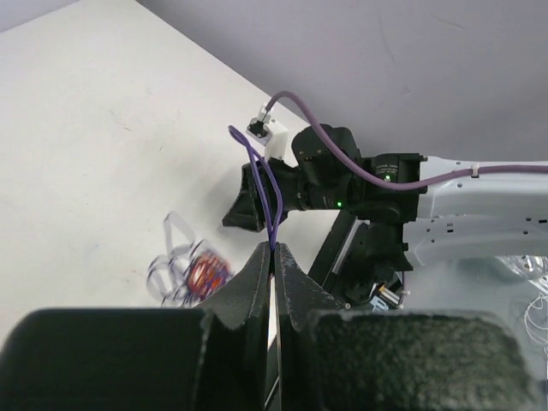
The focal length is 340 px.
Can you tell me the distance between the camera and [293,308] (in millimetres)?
77

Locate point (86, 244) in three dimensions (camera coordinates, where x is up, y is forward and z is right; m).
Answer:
(-0.049, 0.488, -0.278)

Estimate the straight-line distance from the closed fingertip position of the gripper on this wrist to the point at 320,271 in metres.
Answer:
0.475

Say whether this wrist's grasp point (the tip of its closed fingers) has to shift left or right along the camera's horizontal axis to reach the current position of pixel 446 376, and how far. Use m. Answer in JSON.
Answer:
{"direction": "right", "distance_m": 0.017}

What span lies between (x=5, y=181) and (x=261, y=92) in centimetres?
50.8

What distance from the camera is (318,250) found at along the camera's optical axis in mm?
627

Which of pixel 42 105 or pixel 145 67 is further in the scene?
pixel 145 67

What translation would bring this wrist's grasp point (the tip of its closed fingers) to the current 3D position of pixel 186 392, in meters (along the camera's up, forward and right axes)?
(0.000, -0.117, -0.007)

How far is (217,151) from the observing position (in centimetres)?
64.5

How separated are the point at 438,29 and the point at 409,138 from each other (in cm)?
22.6

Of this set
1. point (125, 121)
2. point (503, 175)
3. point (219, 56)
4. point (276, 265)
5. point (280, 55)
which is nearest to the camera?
point (276, 265)

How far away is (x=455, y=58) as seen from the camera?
58.7 cm

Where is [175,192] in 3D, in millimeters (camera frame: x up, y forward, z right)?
(32, 576, -173)

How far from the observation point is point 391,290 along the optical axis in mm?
636

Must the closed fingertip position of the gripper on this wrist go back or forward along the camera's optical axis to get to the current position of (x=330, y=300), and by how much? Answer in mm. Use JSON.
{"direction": "back", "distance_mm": 65}

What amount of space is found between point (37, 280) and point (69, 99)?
0.322 meters

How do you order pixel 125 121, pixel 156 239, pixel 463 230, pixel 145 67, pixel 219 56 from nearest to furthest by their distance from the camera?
pixel 463 230, pixel 156 239, pixel 125 121, pixel 145 67, pixel 219 56

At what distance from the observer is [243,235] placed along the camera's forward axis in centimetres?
58.5

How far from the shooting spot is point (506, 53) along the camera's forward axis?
21.56 inches

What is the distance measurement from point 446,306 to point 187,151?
1.934ft

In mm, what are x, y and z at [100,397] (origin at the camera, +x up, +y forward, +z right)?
(-16, 29, -15)

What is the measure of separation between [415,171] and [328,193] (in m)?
0.105

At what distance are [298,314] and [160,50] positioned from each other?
775 millimetres

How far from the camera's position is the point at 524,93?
576 mm

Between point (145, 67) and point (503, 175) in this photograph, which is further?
point (145, 67)

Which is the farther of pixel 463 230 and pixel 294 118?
pixel 294 118

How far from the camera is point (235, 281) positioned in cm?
9.8
